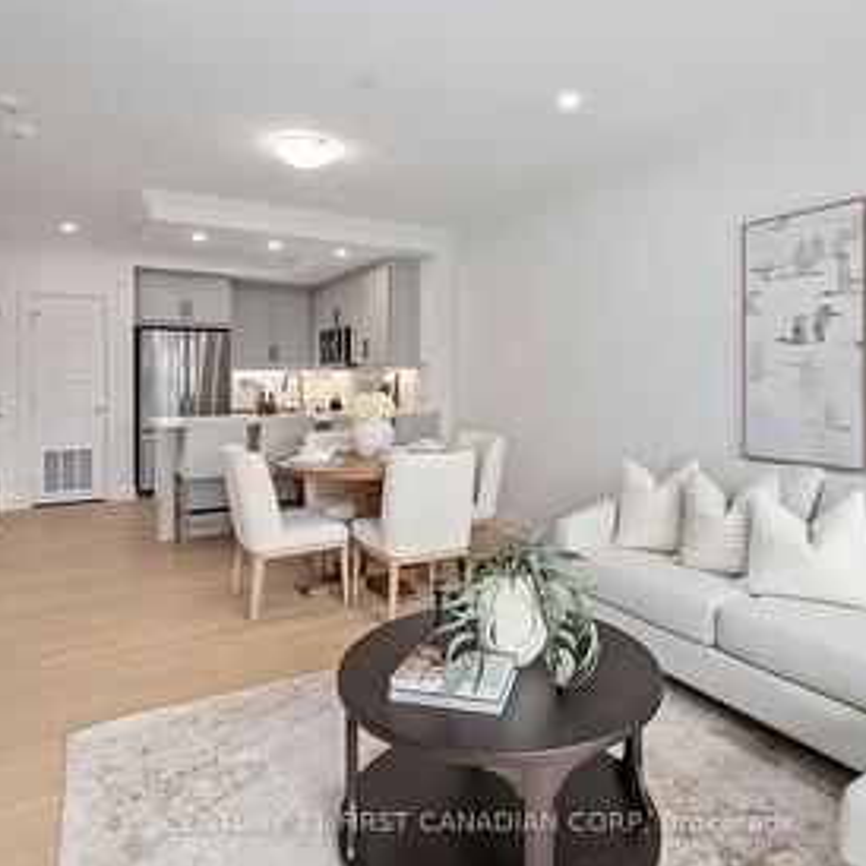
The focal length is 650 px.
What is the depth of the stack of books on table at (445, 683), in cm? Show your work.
Endpoints: (389, 676), (513, 689)
Real size ≈ 30.9 cm
Apparent size = √((513 − 389)² + (689 − 676)²) = 125 px
Depth = focal length × real size ÷ apparent size = 650 × 30.9 ÷ 125 = 160.7 cm
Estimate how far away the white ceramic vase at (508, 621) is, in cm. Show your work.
Endpoints: (516, 578), (517, 666)
Real size ≈ 23.6 cm
Apparent size = √((517 − 516)² + (666 − 578)²) = 88 px
Depth = focal length × real size ÷ apparent size = 650 × 23.6 ÷ 88 = 174.3 cm
